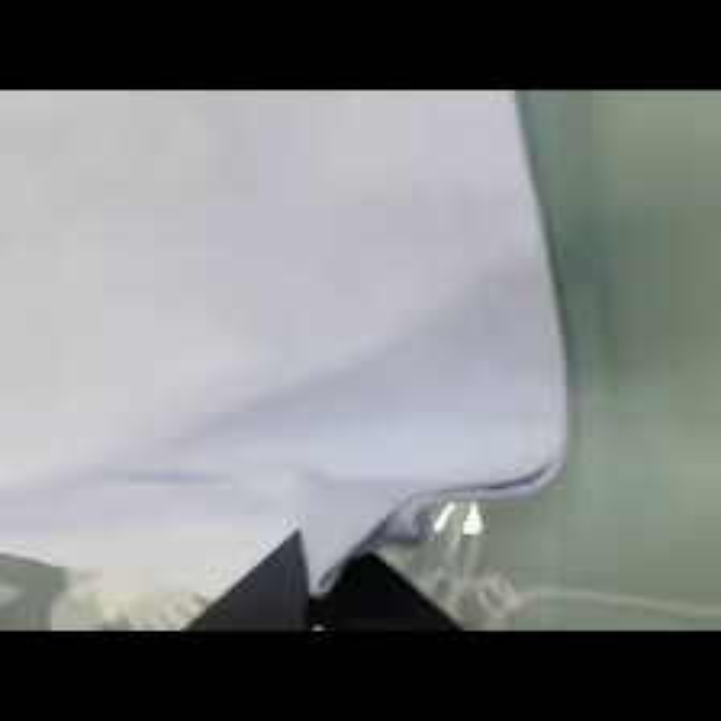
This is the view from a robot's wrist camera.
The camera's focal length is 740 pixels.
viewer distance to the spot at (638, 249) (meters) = 0.143
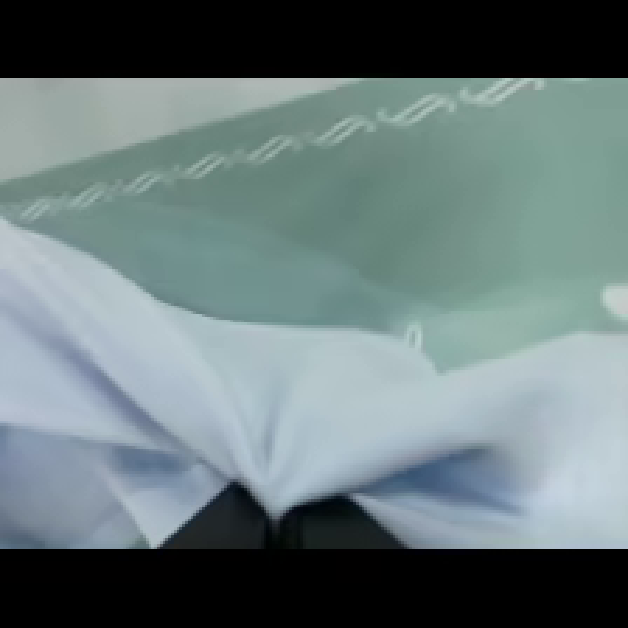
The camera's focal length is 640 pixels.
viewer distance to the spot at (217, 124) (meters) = 0.326
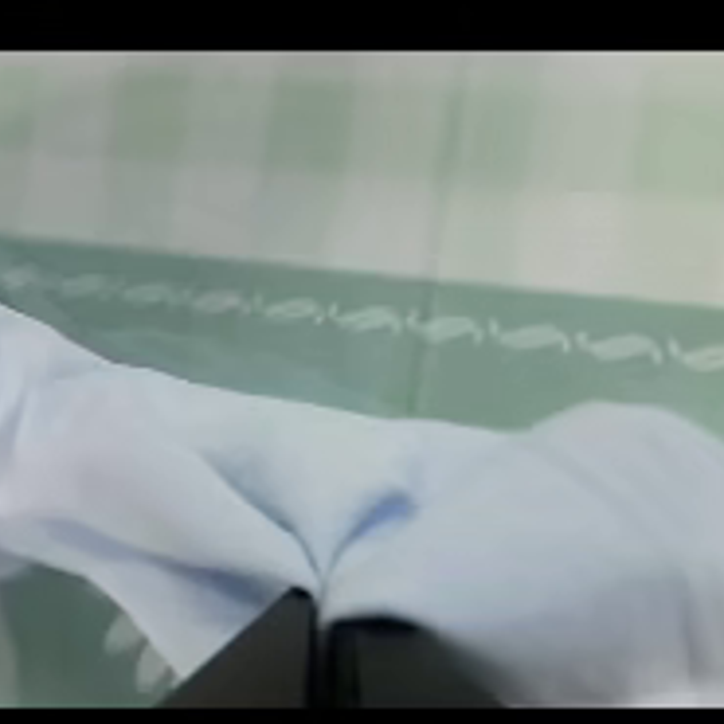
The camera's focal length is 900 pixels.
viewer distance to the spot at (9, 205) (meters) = 0.447
